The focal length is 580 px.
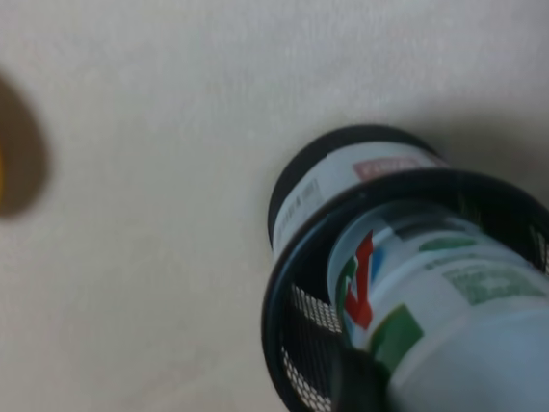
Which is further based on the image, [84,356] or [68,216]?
[84,356]

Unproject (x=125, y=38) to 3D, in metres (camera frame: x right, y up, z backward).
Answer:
(-0.058, 0.065, -0.227)

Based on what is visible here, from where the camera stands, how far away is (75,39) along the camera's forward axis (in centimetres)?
22.6

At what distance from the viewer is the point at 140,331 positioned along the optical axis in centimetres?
26.5

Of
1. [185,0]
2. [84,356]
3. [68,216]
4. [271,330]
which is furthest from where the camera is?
[84,356]

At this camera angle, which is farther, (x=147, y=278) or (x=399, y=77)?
(x=147, y=278)

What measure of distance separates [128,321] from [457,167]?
159 mm

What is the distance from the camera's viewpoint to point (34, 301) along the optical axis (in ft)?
0.850

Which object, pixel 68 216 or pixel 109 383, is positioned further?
pixel 109 383

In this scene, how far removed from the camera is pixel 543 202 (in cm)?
25.2

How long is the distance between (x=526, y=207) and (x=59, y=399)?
0.224 m

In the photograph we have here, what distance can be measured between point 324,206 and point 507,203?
4.8 cm

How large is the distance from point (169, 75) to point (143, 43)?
1.5cm

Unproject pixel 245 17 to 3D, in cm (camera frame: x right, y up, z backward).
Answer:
(-1.1, 7.2, -22.5)

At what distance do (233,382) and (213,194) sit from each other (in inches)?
3.63

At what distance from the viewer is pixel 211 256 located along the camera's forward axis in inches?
10.04

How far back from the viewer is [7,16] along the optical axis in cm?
22.3

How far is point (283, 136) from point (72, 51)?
8.9 centimetres

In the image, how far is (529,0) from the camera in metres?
0.226

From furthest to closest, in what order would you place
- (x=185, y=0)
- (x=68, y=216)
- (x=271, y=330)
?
(x=68, y=216) → (x=185, y=0) → (x=271, y=330)

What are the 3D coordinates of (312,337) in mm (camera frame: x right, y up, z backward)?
(12, -42, -189)

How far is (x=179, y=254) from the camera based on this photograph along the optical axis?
0.835 ft

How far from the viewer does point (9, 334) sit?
26.4cm
